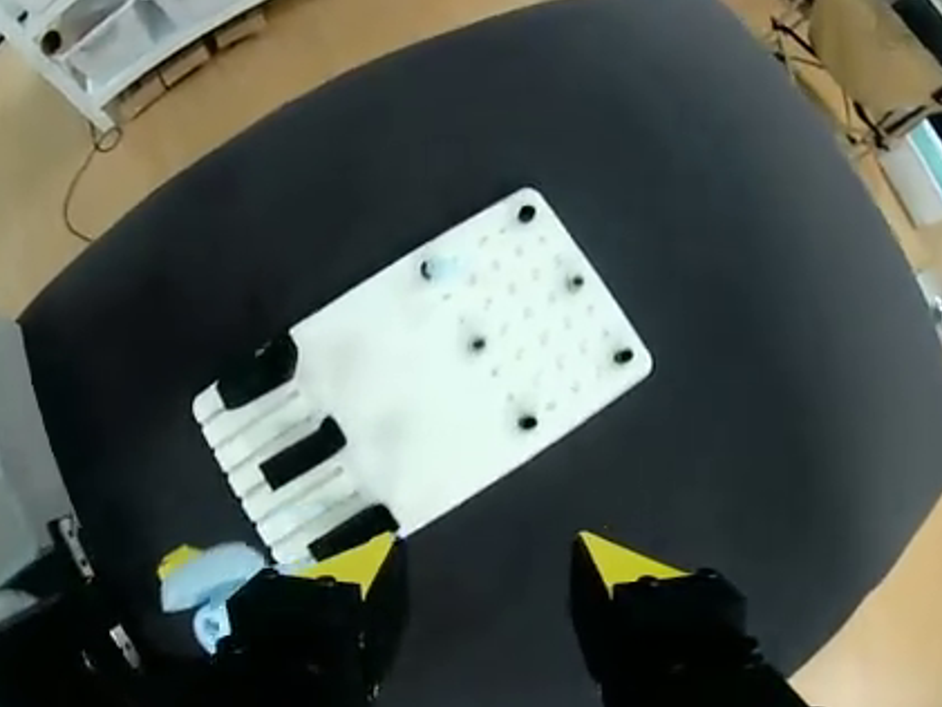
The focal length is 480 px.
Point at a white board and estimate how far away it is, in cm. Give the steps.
Position in the image: (491, 341)
Edges: (356, 289), (483, 489)
Size in the image = sqrt((483 - 356)^2 + (489 - 289)^2) = 237 px
Real size ≈ 16.0 cm
Distance from the camera = focal length * real size / size in the image = 480 * 16.0 / 237 = 32.4 cm
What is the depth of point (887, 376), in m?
0.360
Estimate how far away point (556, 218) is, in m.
0.331
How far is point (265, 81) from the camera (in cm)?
110.5
